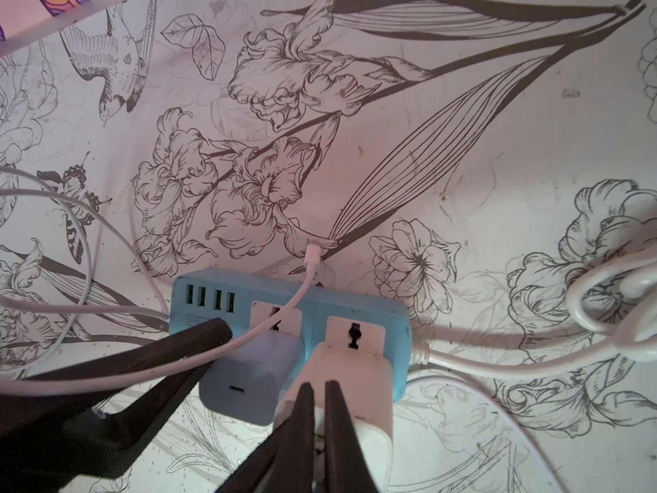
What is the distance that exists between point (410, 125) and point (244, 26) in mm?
145

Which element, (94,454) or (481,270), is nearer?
(94,454)

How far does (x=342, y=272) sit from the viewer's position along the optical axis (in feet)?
0.637

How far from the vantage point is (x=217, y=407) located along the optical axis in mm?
135

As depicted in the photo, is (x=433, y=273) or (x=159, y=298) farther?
(x=159, y=298)

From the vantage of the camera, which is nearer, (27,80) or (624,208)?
(624,208)

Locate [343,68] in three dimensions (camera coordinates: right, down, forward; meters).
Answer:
(0.010, -0.115, 0.192)

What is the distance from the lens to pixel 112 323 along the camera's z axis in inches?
9.41

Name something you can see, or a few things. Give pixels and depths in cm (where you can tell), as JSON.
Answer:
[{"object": "thin white cable", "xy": [58, 265]}, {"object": "larger white laptop charger", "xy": [357, 371], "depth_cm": 13.8}, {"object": "small pale adapter", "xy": [247, 376], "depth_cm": 13.1}, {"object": "blue power strip", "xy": [357, 307], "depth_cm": 16.3}]

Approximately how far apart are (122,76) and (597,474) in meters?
0.427

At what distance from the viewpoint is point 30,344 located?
26.2 centimetres

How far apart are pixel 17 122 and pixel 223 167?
0.240m

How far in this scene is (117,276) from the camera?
23.7cm

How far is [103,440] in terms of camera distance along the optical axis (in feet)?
0.354

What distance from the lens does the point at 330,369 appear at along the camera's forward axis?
135 mm

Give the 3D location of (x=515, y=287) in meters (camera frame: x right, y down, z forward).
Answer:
(0.113, 0.023, 0.172)

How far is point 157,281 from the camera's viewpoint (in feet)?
0.748

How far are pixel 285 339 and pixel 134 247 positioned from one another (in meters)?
0.166
